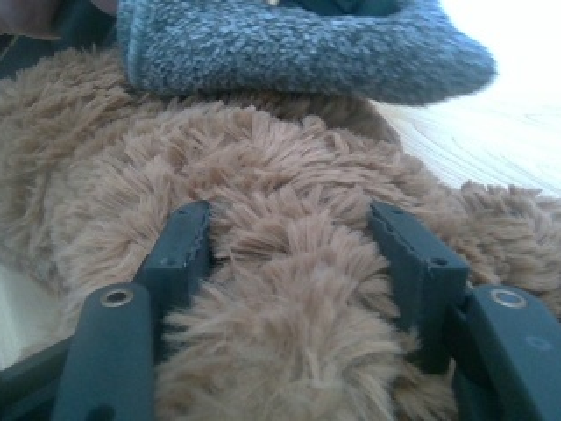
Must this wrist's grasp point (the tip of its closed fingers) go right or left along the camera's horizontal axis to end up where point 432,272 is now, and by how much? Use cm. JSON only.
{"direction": "right", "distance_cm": 2.8}

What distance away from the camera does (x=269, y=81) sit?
0.150 meters

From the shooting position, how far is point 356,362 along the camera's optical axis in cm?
7.1

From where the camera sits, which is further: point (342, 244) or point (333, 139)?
point (333, 139)

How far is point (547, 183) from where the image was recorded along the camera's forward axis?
232mm

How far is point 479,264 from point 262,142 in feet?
0.229

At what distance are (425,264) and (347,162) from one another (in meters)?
0.050

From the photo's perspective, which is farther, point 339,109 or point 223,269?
point 339,109

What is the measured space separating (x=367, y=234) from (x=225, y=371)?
0.162 feet

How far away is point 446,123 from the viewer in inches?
11.30

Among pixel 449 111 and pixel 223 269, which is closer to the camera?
pixel 223 269

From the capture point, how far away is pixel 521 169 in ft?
0.796

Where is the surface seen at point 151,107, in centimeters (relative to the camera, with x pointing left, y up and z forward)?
(5.5, 4.3, 15.7)

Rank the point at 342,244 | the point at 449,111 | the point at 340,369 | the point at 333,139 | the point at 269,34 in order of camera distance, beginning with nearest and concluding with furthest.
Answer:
the point at 340,369, the point at 342,244, the point at 333,139, the point at 269,34, the point at 449,111

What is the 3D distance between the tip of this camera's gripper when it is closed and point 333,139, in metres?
0.037

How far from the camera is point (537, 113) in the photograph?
0.281m

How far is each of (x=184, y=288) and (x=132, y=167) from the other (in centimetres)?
6.6

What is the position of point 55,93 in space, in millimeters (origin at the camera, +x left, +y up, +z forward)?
(102, 53, 164)

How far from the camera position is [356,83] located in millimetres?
152

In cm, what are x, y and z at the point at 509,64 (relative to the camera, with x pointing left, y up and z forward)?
(-19.2, 12.4, 33.4)

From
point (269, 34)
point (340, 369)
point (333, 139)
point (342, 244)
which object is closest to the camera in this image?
point (340, 369)

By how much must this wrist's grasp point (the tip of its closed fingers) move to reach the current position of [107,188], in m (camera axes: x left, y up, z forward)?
(0.055, 0.013, 0.004)

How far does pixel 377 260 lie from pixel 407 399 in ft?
0.095

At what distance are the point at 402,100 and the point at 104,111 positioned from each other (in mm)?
124

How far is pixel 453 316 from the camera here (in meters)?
0.073

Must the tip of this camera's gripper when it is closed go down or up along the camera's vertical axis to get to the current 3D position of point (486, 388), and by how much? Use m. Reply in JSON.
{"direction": "down", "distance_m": 0.023}

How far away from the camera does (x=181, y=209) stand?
3.80 inches
